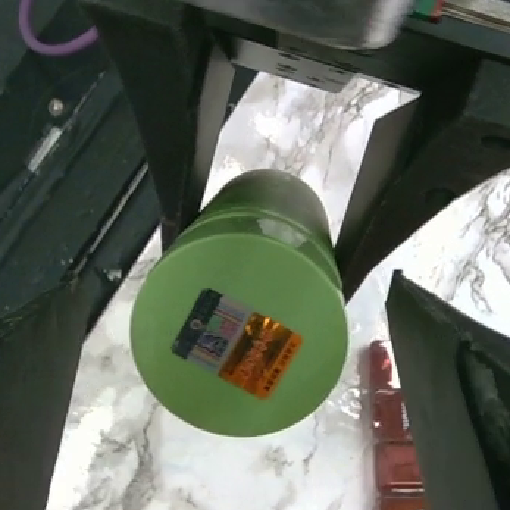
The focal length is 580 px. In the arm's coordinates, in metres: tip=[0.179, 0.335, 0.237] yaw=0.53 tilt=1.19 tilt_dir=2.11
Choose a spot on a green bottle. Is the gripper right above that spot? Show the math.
Green bottle: at (240, 331)
Where the gripper would land: (234, 296)
Gap right in the picture ≈ 0.002 m
Gap up in the picture ≈ -0.010 m
Picture right, in the arm's axes = (cos(yaw), sin(yaw)) = (cos(0.53), sin(0.53)) = (0.863, 0.506)
Picture up, in the arm's axes = (-sin(yaw), cos(yaw)) = (-0.506, 0.863)
Move = gap right × picture right + gap up × picture up = 0.002 × (0.863, 0.506) + (-0.010) × (-0.506, 0.863) = (0.007, -0.008) m
Target = tip + move = (0.179, 0.335) + (0.007, -0.008) = (0.186, 0.327) m
Length of the move = √(0.007² + (-0.008)²) = 0.011 m
Lined up (within 0.02 m)? 0.011 < 0.02, so yes
